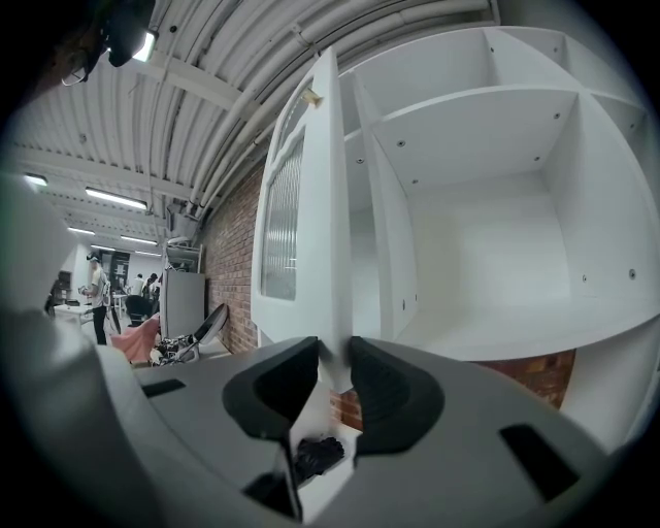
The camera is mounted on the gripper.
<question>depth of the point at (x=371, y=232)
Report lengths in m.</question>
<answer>The depth is 0.441 m.</answer>
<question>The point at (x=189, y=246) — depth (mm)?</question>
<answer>It's about 2060 mm away.</answer>
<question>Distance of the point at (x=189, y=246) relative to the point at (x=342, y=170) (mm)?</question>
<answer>About 3075 mm, straight-line.</answer>
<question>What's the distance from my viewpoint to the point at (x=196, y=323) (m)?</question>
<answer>Depth: 1.595 m.</answer>
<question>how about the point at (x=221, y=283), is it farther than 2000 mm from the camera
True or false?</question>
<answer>False</answer>
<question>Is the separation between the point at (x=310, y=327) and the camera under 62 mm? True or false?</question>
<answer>False</answer>
